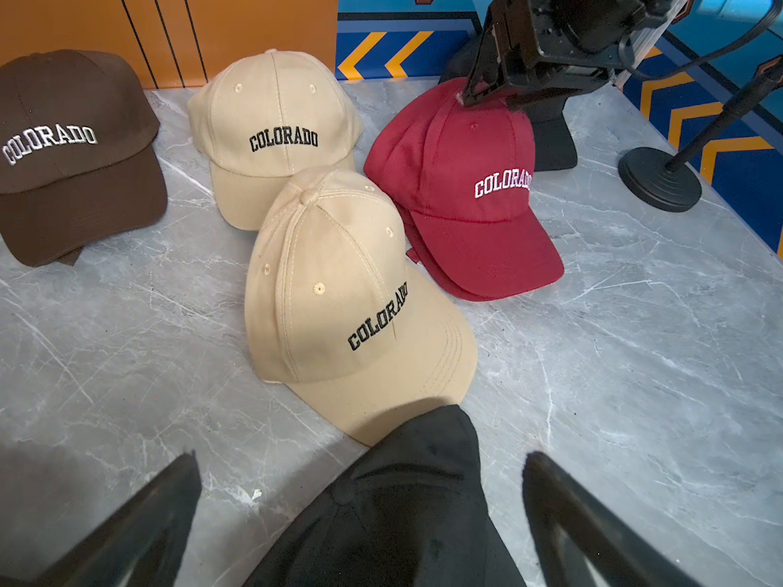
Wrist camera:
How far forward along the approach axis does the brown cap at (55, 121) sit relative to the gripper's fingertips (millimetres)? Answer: Roughly 292 mm ahead of the tips.
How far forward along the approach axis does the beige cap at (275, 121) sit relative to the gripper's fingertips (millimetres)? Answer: Roughly 343 mm ahead of the tips.
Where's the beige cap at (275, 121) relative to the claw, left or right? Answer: left
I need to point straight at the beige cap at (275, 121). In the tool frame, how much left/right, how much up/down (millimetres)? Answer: Shift 97 mm to the left and 67 mm up.
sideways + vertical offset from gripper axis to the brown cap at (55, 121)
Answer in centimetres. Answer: The in-plane displacement from the gripper axis to the brown cap at (55, 121) amounts to 29.8 cm to the left and 7.0 cm up.
